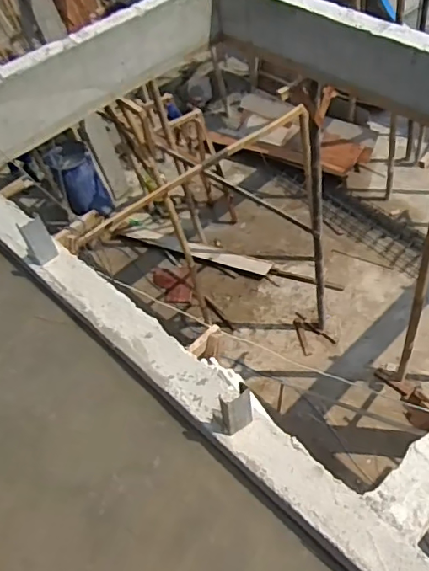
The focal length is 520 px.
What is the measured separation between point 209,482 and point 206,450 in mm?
91

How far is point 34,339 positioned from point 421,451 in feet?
4.08

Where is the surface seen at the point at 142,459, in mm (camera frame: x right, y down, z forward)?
(-191, 505, 1475)

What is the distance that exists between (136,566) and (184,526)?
5.90 inches

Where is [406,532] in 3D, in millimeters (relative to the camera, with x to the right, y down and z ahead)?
(494, 639, 1212)

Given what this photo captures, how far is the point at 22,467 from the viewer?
5.005ft

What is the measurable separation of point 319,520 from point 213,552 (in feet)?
0.96

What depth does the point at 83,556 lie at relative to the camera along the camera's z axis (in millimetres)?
1356

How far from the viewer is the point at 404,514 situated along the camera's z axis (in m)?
1.25

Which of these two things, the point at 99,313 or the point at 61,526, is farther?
the point at 99,313

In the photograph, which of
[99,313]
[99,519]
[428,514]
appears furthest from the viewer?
[99,313]

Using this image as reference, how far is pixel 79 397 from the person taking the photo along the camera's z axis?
64.31 inches

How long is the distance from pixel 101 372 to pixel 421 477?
1.00 metres

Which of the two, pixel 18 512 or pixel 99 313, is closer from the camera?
pixel 18 512

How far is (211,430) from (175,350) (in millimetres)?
300

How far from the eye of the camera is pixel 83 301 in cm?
180.4

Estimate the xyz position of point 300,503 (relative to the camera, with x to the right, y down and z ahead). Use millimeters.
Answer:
(223, 562, 1252)

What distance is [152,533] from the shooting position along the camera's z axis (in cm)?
136.0

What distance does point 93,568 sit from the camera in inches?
52.60

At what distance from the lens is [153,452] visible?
4.840ft

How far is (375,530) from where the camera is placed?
45.74 inches

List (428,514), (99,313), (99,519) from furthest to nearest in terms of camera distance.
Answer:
(99,313)
(99,519)
(428,514)
